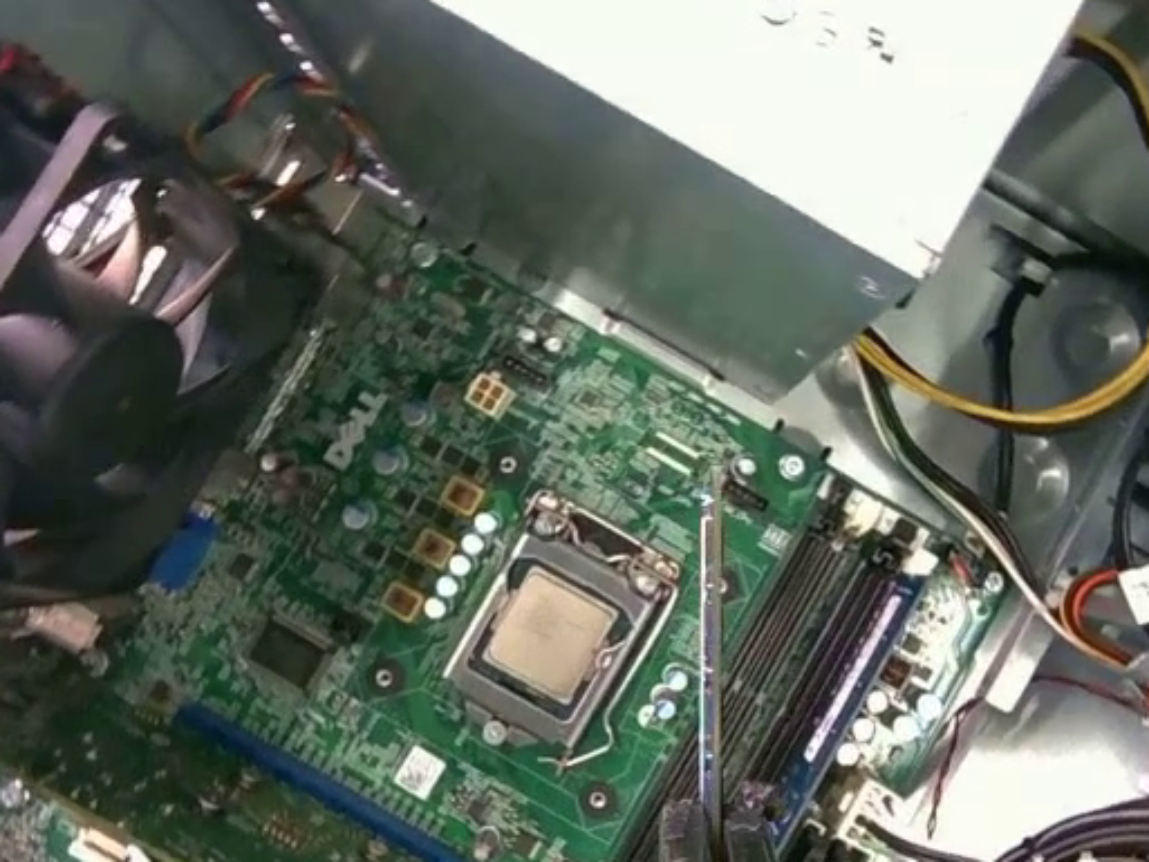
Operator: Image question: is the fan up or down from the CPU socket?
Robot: up
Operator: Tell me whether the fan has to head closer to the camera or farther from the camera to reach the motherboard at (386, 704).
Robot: farther
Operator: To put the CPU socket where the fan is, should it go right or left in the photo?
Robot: left
